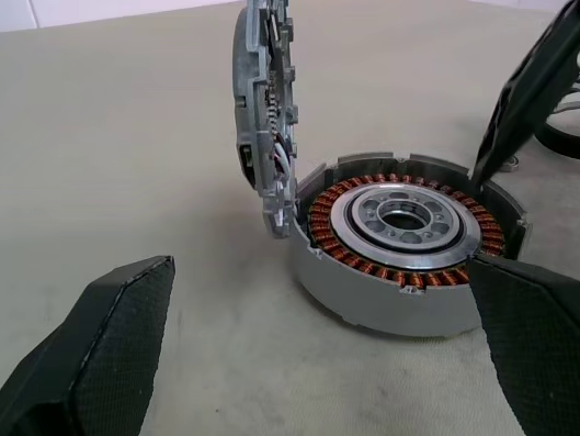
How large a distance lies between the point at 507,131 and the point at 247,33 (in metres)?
0.108

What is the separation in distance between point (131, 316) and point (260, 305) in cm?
7.7

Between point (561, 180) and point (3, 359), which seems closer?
point (3, 359)

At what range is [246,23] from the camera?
104 millimetres

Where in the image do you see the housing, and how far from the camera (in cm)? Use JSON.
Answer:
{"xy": [404, 246], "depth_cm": 14.3}

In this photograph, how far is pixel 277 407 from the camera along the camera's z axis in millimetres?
116

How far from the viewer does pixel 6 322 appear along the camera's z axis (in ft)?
0.445

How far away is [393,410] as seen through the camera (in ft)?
0.379

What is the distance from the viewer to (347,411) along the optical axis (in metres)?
0.116

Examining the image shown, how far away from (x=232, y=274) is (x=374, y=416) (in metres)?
0.070

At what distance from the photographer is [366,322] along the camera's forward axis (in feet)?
0.443

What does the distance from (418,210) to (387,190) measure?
0.015 m

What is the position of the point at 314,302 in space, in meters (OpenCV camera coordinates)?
(0.008, 0.030, 0.150)

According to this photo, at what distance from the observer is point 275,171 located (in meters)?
0.120

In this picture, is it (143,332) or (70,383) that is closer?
(70,383)

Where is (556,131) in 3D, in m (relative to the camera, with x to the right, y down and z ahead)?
(0.152, -0.049, 0.248)

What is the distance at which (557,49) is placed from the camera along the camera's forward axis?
150mm

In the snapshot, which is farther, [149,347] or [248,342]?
[248,342]

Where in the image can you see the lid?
(265, 97)
